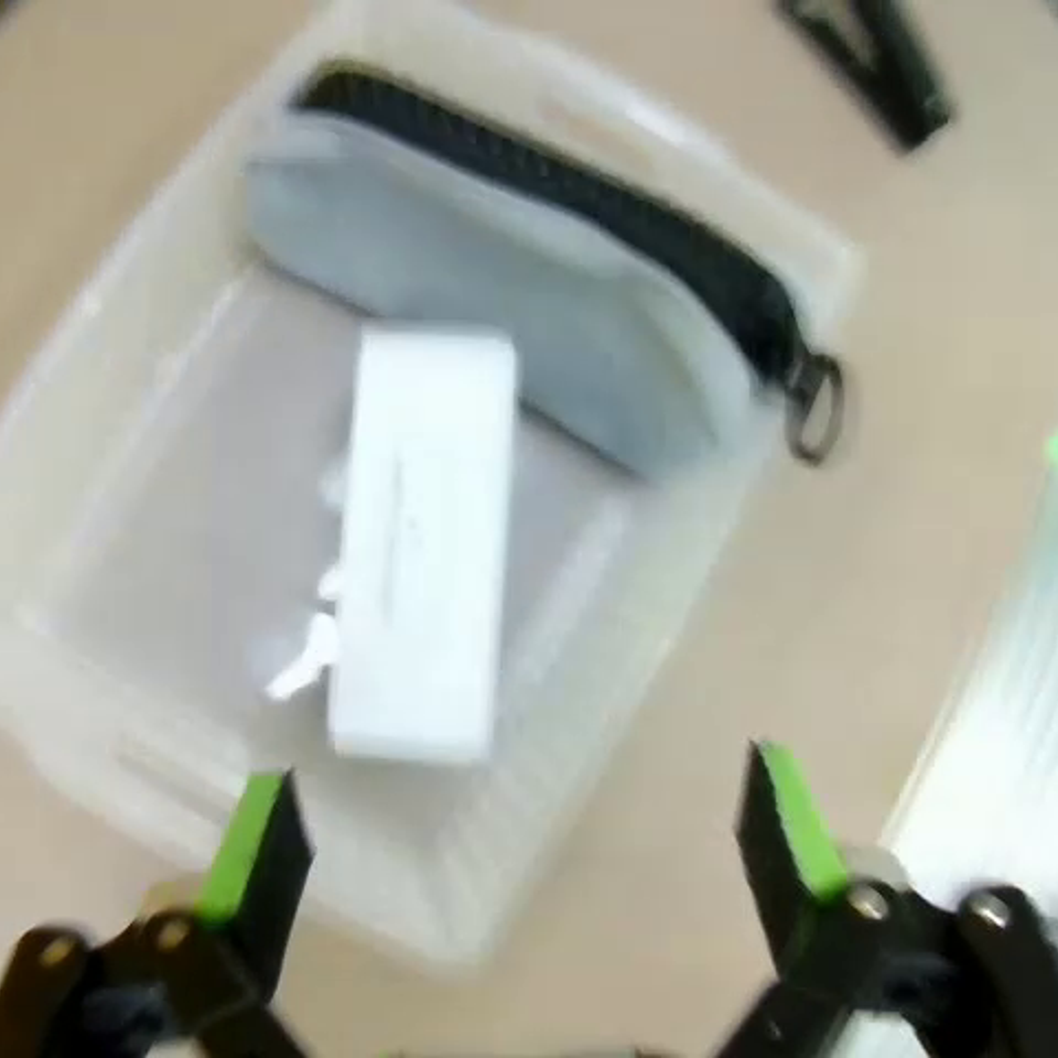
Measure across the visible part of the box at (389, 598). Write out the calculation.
Actual span: about 13.3 cm
Opposite edges: (376, 760), (413, 327)
Span in the image = sqrt((413 - 376)^2 + (760 - 327)^2) = 435 px
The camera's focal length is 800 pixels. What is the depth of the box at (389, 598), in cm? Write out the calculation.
Distance = focal length * actual span / span in the image = 800 * 13.3 / 435 = 24.5 cm
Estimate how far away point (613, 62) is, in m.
0.340
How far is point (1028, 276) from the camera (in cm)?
37.2
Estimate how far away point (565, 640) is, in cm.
30.7
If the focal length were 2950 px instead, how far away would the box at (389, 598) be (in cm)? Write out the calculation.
Distance = focal length * actual span / span in the image = 2950 * 13.3 / 435 = 90.2 cm
